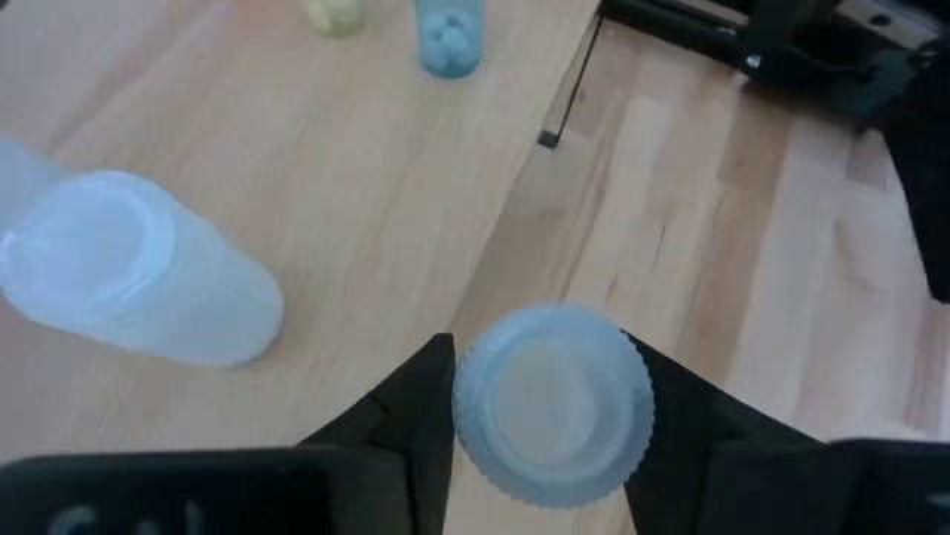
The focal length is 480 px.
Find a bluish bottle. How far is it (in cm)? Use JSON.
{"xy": [450, 36], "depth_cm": 15.9}
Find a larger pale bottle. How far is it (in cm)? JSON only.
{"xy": [134, 268], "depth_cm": 9.1}
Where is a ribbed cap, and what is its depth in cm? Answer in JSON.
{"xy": [552, 404], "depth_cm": 7.5}
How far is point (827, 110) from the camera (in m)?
0.36
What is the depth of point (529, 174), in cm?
33.0
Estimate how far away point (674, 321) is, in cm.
30.4
